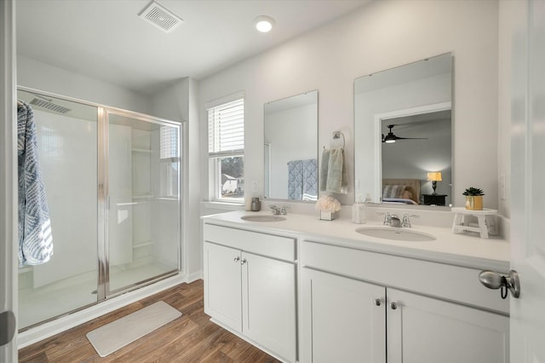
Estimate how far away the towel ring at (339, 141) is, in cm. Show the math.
Edges: (338, 130), (338, 148)
Actual size ≈ 13.5 cm
Apparent size = 148 − 130 = 18 px
Focal length ≈ 220 px
Depth = focal length × actual size ÷ apparent size = 220 × 13.5 ÷ 18 = 165.0 cm
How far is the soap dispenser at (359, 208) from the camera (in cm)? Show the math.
Edges: (358, 194), (359, 223)
Actual size ≈ 20.4 cm
Apparent size = √((359 − 358)² + (223 − 194)²) = 29 px
Depth = focal length × actual size ÷ apparent size = 220 × 20.4 ÷ 29 = 154.8 cm
